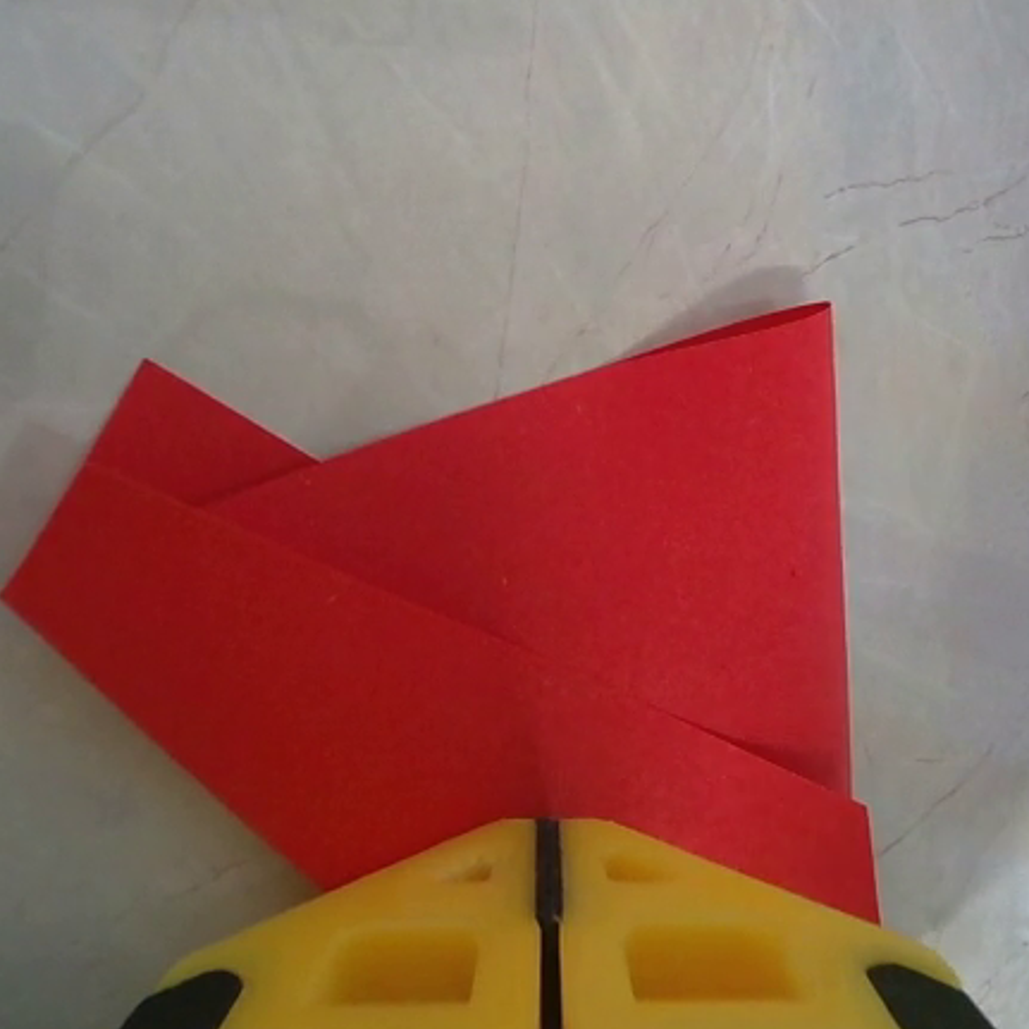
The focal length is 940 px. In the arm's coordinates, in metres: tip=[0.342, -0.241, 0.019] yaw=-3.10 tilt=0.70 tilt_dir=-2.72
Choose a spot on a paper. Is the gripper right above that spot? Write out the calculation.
Paper: pixel (550, 600)
Spot straight below the gripper: (535, 859)
Error right in the picture ≈ 0.001 m
Error up in the picture ≈ 0.027 m
Picture right, in the arm's axes = (cos(yaw), sin(yaw)) = (cos(-3.10), sin(-3.10)) = (-0.999, -0.042)
Picture up, in the arm's axes = (-sin(yaw), cos(yaw)) = (0.042, -0.999)
Move = error right × picture right + error up × picture up = 0.001 × (-0.999, -0.042) + 0.027 × (0.042, -0.999) = (0.000, -0.027) m
Goal = tip + move = (0.342, -0.241) + (0.000, -0.027) = (0.342, -0.268) m
Distance to move = √(0.000² + (-0.027)²) = 0.027 m
Lined up (within 0.02 m)? 0.027 ≥ 0.02, so no
